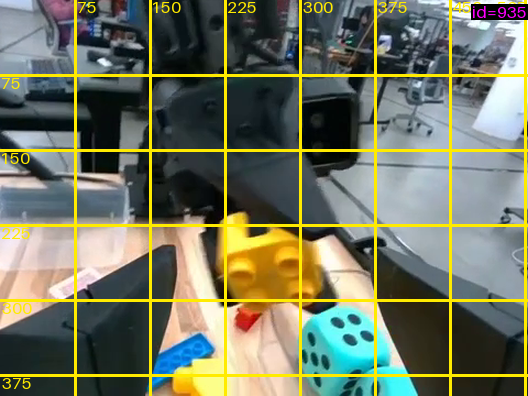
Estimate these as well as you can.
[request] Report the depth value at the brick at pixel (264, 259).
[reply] 4.7 in.
